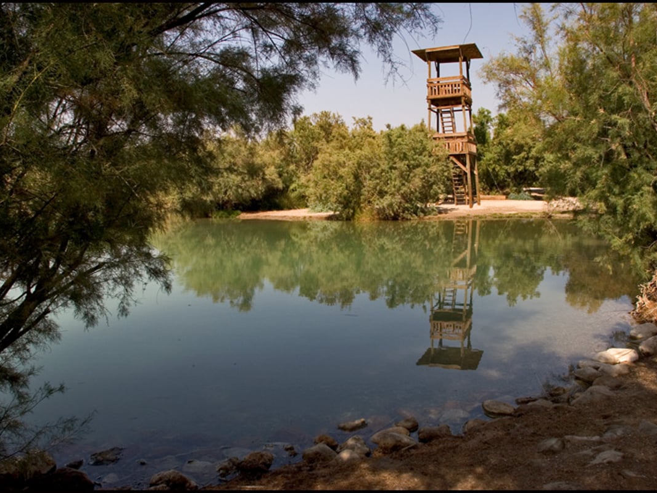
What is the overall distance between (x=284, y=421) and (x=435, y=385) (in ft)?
5.93

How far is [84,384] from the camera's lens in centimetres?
650

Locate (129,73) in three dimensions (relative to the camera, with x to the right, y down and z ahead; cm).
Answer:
(-128, -111, 377)

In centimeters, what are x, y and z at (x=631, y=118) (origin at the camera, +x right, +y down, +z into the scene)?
(413, -174, 792)

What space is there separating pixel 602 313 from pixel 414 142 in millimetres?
16195

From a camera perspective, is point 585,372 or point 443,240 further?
point 443,240

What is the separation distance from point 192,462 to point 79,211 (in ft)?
7.10

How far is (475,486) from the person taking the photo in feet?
11.4

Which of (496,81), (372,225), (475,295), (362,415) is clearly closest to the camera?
(362,415)

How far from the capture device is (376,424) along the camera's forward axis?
17.7ft

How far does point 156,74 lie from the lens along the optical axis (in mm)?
4025

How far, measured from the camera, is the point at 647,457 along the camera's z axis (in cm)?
355

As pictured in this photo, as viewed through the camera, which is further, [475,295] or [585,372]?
[475,295]

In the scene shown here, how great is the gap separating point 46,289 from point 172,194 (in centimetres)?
147

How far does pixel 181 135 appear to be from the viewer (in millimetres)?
4654

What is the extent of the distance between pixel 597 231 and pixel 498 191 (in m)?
26.7

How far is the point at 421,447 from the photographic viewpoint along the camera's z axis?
466 cm

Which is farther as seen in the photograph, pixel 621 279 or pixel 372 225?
pixel 372 225

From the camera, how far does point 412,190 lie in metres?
24.5

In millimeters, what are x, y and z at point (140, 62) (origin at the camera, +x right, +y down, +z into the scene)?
(-1253, -1224, 3905)

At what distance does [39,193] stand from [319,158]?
78.0 feet

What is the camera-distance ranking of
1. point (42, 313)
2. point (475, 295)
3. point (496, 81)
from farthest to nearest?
point (496, 81) → point (475, 295) → point (42, 313)

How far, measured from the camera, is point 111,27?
146 inches
